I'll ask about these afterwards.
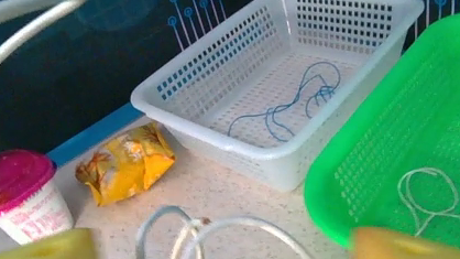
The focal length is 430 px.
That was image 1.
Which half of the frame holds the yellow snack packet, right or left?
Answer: Left.
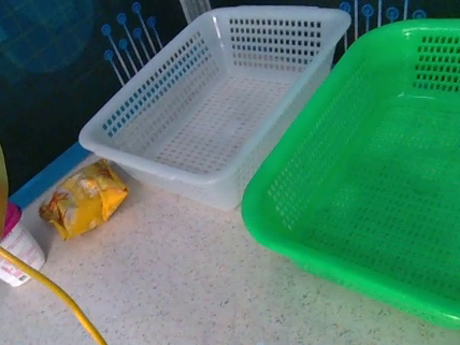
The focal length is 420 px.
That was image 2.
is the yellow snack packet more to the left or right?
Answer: Left.
